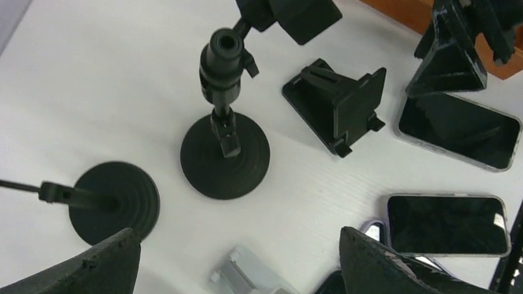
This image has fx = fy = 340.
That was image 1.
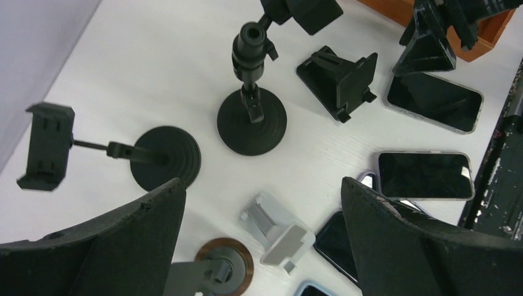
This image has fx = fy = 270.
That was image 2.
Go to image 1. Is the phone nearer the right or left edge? right
